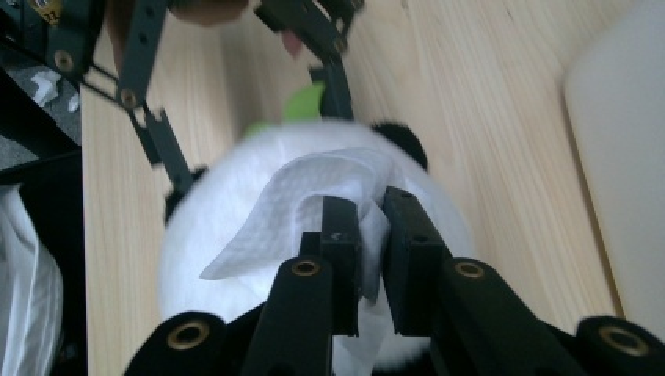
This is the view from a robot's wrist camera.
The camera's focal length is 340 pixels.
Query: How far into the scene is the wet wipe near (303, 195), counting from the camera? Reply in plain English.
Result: The distance between the lens and the wet wipe near (303, 195) is 0.114 m.
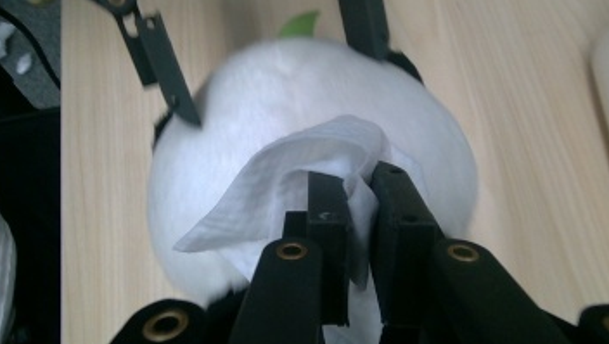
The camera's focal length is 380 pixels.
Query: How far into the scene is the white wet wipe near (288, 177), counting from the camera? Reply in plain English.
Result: The distance between the lens and the white wet wipe near (288, 177) is 0.103 m.
